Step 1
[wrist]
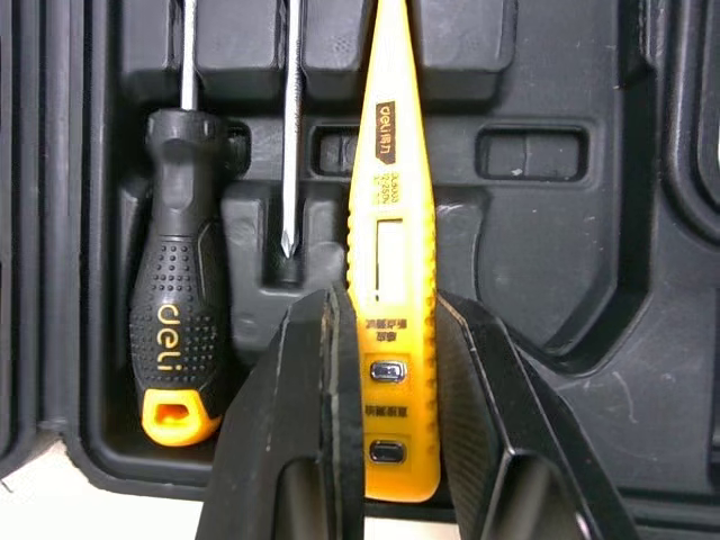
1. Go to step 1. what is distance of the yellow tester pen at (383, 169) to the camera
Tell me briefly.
95 millimetres or so.
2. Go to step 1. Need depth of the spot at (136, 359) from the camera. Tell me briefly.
Somewhere near 103 millimetres.
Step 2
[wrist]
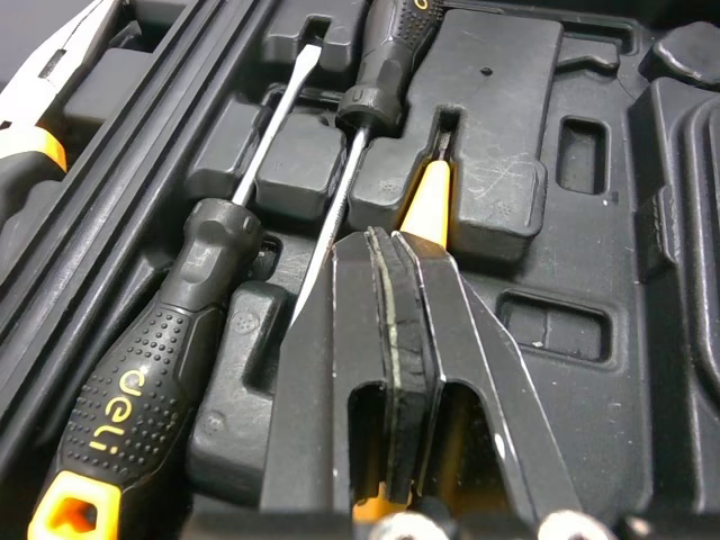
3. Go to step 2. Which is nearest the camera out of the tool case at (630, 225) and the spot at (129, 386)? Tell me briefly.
The spot at (129, 386) sits closer.
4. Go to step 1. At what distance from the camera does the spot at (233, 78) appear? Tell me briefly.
It's about 103 millimetres away.
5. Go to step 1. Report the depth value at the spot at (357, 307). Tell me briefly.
Maybe 94 millimetres.
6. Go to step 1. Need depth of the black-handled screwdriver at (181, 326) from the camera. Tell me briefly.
Estimated at 102 millimetres.
